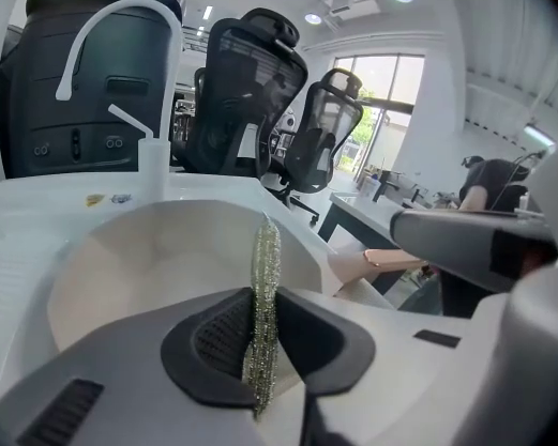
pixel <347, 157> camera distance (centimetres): 504
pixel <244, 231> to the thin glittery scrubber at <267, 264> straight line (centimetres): 19
